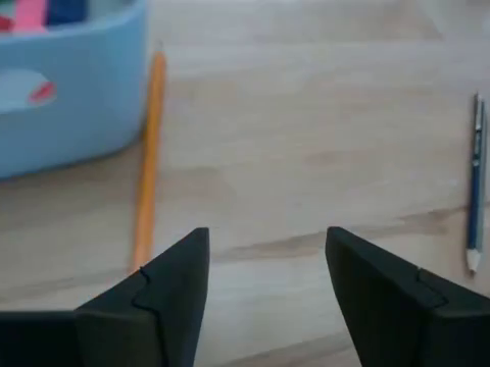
> The gripper tips — how far from the orange pencil?
(a) 41.1 centimeters
(b) 14.6 centimeters
(c) 24.5 centimeters
(d) 69.0 centimeters
(b) 14.6 centimeters
